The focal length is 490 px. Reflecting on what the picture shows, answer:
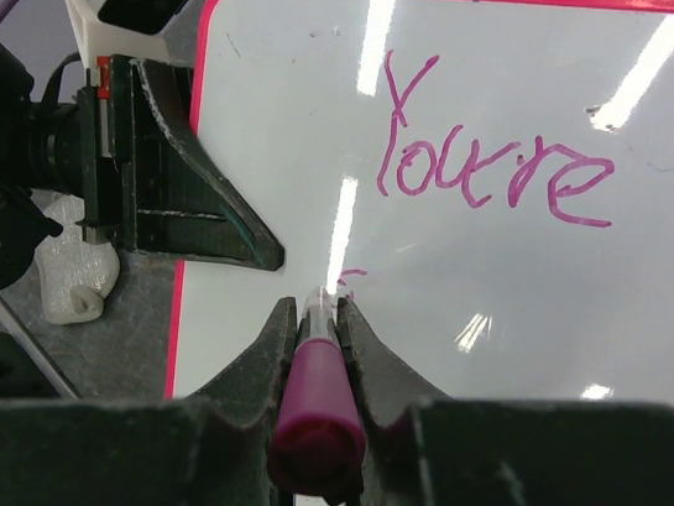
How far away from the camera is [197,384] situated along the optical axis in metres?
0.283

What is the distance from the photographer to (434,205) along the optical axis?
20.8 centimetres

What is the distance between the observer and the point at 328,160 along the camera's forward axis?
22.6 centimetres

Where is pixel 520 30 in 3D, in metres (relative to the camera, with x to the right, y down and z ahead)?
(0.069, -0.084, 0.183)

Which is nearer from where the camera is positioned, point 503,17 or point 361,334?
point 361,334

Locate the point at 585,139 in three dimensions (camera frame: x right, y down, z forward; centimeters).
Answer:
(9.2, -4.2, 18.0)

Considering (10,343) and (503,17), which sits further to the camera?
(10,343)

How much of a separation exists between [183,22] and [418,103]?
0.500 metres

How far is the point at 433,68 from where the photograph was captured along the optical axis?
0.199 meters

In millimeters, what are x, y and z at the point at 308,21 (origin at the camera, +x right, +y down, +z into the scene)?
(-13, -105, 219)

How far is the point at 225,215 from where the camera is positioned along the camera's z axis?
246mm

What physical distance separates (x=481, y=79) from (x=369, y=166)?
58mm

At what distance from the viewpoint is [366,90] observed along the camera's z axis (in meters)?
0.213

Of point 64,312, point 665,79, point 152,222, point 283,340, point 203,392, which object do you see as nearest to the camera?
point 203,392

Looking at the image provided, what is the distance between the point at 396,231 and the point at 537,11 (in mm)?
101

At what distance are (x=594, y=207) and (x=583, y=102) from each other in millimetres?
39

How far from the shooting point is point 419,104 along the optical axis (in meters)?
0.204

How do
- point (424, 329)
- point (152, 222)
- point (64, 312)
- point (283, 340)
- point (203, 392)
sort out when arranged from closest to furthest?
1. point (203, 392)
2. point (283, 340)
3. point (424, 329)
4. point (152, 222)
5. point (64, 312)

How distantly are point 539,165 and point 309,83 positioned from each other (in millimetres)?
107

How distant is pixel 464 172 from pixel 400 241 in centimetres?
4.1

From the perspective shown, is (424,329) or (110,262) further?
(110,262)

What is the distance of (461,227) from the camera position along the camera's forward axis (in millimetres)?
204

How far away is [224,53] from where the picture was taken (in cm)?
24.1
